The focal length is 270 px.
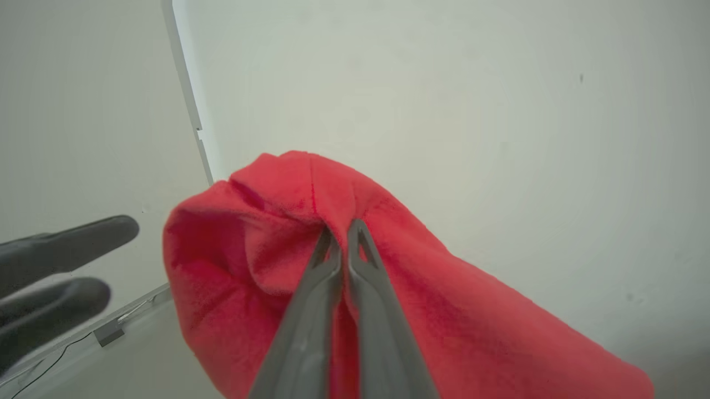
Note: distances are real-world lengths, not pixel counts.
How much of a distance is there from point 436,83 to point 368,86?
0.139m

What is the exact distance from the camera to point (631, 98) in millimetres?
341

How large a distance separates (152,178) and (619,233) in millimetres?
1033

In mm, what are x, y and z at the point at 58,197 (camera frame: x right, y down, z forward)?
(-682, -49, 589)

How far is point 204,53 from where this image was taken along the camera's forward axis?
758 millimetres

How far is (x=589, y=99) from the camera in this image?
366 millimetres

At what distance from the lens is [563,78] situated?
37.4cm

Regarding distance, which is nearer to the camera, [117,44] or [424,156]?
[424,156]

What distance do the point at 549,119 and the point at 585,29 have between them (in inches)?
4.67

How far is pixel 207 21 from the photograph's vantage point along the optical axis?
27.50 inches

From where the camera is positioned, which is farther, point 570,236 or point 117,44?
point 117,44

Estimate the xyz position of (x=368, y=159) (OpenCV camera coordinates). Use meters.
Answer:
(0.029, -0.134, 0.608)

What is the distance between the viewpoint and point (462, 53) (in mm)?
430

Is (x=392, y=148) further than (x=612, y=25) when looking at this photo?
Yes

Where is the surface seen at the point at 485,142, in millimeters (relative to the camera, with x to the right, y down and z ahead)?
(225, -132, 464)

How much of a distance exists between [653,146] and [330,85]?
21.74 inches

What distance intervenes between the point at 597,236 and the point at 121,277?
1.065 meters

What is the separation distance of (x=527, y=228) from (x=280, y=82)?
628mm

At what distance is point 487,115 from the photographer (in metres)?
0.445

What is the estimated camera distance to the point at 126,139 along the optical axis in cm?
67.8

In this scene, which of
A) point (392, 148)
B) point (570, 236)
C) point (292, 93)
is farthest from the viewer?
point (292, 93)

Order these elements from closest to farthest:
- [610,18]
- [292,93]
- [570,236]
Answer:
1. [610,18]
2. [570,236]
3. [292,93]

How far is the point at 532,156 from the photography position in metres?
0.433
